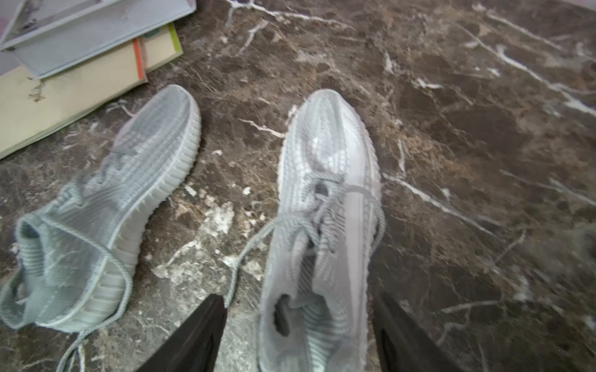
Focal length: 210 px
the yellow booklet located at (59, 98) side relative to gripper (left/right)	Left
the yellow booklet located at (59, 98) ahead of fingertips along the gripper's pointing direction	26 cm
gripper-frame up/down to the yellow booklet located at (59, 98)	Up 6 cm
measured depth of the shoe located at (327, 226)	14 cm
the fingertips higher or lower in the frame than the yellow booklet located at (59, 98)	Lower
